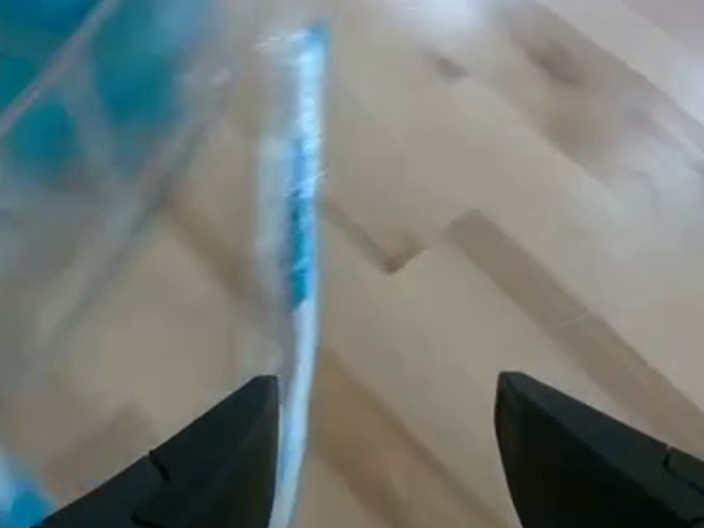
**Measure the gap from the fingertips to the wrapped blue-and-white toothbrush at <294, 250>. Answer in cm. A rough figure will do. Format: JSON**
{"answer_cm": 10}

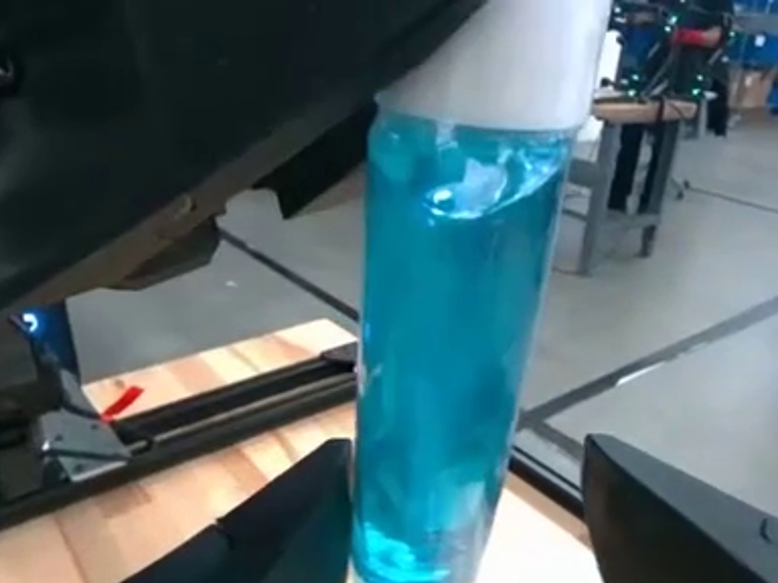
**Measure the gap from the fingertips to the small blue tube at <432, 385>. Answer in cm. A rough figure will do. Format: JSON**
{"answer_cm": 4}

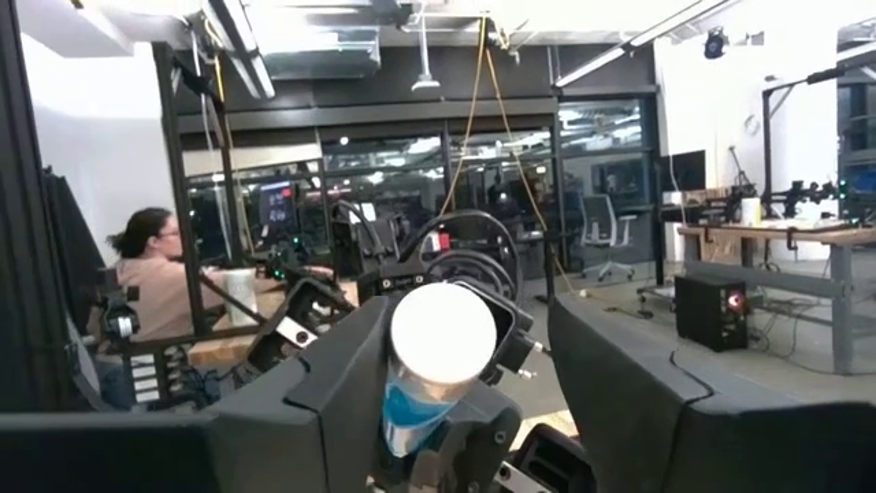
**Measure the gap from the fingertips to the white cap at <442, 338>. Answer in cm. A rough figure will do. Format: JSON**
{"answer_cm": 2}

